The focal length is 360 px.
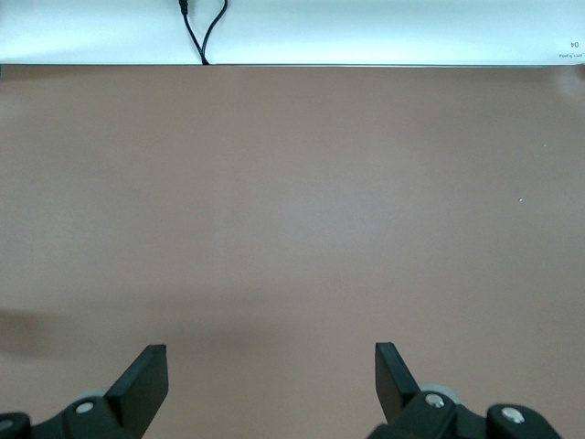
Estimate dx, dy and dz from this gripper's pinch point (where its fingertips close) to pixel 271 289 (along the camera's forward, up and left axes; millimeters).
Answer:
(485, -66, 33)

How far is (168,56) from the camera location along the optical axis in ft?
2.173

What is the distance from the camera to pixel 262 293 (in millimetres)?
648

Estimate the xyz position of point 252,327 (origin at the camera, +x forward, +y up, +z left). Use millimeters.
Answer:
(643, -195, 76)

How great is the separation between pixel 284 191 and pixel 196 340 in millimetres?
316

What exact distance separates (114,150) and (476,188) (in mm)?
688

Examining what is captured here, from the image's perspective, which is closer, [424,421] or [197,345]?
[424,421]

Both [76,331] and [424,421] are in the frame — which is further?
[76,331]

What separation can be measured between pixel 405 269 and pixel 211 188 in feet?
1.281

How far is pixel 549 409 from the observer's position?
2.121ft

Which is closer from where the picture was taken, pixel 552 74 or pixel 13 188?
pixel 13 188

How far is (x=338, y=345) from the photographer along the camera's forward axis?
0.645 meters

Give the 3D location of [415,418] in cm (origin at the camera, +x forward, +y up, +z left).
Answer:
(9.6, -5.4, -3.3)

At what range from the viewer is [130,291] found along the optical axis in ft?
2.106

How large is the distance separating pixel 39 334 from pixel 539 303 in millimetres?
923

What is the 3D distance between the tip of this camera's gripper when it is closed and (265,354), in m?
0.512

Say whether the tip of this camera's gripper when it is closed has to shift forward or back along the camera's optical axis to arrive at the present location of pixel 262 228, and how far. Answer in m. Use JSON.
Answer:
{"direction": "forward", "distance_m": 0.492}

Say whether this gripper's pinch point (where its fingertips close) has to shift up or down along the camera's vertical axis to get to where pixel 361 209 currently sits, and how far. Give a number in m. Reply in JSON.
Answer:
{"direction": "up", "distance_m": 0.080}

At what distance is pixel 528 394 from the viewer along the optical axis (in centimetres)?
64.8

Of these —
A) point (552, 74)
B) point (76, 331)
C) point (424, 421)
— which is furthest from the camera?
point (552, 74)

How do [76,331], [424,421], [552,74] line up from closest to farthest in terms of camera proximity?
[424,421]
[76,331]
[552,74]

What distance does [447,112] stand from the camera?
0.680m

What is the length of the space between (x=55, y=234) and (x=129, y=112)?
263mm

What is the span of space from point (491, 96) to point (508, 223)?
24.9cm

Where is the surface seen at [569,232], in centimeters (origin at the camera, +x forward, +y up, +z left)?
(66.9, -2.3, -52.6)

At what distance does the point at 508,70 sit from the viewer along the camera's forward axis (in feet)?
2.258

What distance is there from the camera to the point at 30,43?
0.644 m
